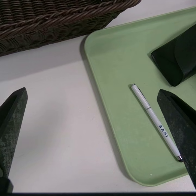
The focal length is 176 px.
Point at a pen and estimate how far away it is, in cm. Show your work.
Pixel: (156, 121)
Endpoints: (132, 84), (181, 161)
Size in pixels = √((181 - 132)² + (161 - 84)²) = 91 px
Actual size ≈ 13.9 cm
Distance from the camera = focal length · actual size / size in pixels = 176 · 13.9 / 91 = 26.9 cm
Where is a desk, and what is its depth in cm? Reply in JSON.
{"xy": [56, 114], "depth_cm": 28.8}
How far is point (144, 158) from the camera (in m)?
0.266
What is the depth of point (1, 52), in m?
0.299
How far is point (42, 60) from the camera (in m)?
0.317
